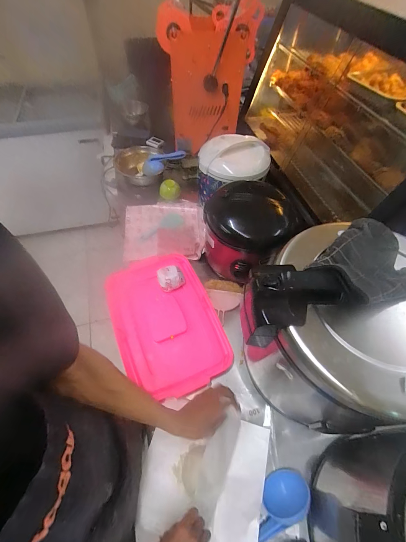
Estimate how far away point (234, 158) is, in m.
0.87
